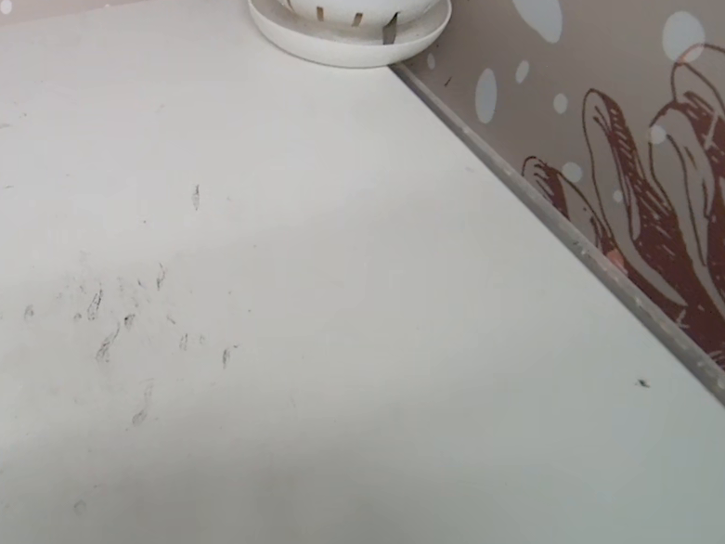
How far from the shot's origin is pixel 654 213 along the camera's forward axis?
33.6 centimetres

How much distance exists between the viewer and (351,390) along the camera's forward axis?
23.6 centimetres

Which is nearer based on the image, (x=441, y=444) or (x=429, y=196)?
(x=441, y=444)

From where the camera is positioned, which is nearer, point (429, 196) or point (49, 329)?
point (49, 329)

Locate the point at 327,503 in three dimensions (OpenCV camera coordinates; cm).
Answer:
(-1.2, 6.9, 20.4)

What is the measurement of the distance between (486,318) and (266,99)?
0.548 ft

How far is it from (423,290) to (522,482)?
0.267 feet

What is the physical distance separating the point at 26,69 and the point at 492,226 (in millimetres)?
267

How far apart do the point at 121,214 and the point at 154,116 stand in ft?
0.256

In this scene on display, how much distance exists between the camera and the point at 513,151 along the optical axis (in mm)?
392

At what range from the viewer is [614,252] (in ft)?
1.166

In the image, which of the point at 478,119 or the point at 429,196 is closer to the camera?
the point at 429,196

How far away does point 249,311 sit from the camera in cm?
24.9

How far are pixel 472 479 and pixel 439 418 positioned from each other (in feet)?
0.073

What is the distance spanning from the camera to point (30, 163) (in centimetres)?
27.8

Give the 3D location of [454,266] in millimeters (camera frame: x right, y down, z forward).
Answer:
(35, -2, 297)

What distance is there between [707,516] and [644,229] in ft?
0.445

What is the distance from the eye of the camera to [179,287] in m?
0.249

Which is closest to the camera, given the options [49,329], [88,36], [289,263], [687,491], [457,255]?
[49,329]

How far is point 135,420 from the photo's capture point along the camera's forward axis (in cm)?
20.4

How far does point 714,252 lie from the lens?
31.7 cm

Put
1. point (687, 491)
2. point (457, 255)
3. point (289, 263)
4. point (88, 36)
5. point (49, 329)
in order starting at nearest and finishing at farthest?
point (49, 329), point (687, 491), point (289, 263), point (457, 255), point (88, 36)

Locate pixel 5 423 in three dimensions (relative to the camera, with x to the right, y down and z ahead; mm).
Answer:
(-120, 49, 189)
